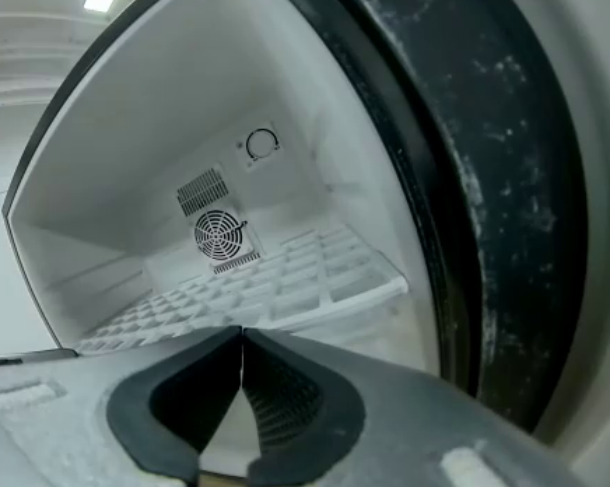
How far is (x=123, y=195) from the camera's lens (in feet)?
0.85

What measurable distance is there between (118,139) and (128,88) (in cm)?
7.0

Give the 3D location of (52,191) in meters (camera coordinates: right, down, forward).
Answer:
(-0.278, -0.055, 0.125)

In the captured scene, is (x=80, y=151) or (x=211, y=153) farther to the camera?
(x=211, y=153)

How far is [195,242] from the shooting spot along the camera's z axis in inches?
12.47

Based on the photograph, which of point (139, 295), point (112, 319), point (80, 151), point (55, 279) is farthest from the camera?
point (139, 295)

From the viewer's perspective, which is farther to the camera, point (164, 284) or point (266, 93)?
point (164, 284)

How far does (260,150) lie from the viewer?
0.911 feet

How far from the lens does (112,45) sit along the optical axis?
0.206ft

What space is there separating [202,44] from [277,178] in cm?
19.6

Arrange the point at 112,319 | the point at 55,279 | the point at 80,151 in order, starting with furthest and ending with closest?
the point at 112,319 > the point at 55,279 > the point at 80,151

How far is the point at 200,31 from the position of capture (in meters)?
0.09

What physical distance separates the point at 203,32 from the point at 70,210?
11.49 inches

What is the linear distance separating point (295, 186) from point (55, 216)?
35.1 cm

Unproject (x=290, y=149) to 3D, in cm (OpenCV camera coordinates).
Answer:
(-1.6, -13.1, 27.7)

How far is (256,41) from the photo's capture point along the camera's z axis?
120mm

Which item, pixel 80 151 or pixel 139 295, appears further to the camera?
pixel 139 295

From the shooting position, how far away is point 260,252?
0.32 metres

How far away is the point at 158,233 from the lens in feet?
1.02

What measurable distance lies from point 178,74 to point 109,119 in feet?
0.24

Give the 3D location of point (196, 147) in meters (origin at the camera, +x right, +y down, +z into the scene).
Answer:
(-0.159, -0.146, 0.270)

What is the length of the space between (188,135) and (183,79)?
0.351ft

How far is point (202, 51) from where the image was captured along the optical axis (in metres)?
0.11
